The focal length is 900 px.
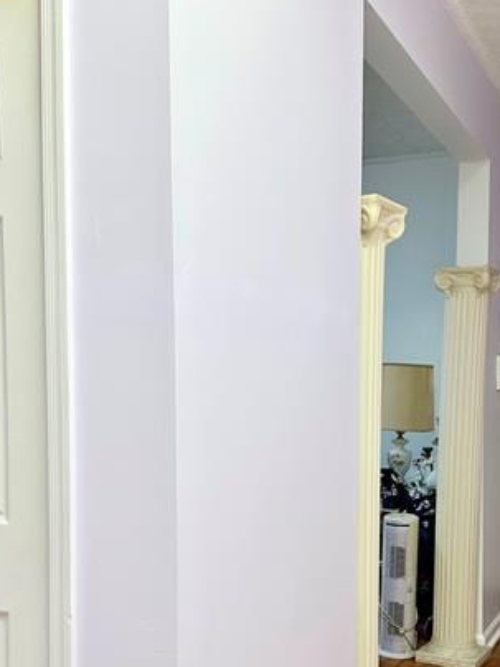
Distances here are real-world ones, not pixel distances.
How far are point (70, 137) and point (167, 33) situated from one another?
0.82ft

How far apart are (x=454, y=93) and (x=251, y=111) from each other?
5.97 ft

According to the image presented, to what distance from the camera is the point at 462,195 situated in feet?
13.9

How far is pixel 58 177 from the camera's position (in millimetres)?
1651

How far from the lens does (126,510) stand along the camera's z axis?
5.16ft

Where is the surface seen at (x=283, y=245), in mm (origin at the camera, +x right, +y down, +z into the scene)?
(72, -189, 1992)

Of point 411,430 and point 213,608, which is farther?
point 411,430

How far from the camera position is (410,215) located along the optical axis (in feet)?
17.1

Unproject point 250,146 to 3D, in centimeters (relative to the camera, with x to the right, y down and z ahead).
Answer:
(0, -37, 185)

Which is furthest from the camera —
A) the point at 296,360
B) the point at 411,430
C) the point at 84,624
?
the point at 411,430

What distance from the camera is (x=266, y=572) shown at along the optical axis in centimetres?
187

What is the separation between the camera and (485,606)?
4.13m

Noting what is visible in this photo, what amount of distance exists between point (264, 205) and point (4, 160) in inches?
20.7

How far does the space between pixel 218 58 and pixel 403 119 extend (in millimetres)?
2966

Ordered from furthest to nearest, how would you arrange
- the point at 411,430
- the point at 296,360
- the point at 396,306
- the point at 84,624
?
the point at 396,306
the point at 411,430
the point at 296,360
the point at 84,624

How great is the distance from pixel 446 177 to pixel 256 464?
3.67 meters

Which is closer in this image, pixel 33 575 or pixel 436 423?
pixel 33 575

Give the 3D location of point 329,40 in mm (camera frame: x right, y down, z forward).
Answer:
(191, -702, 2261)

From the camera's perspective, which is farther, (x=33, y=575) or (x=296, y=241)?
(x=296, y=241)

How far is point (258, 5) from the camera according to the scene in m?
1.90

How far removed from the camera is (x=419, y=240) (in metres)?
5.18

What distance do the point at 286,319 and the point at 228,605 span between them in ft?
2.11

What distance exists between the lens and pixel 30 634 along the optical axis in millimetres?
1658
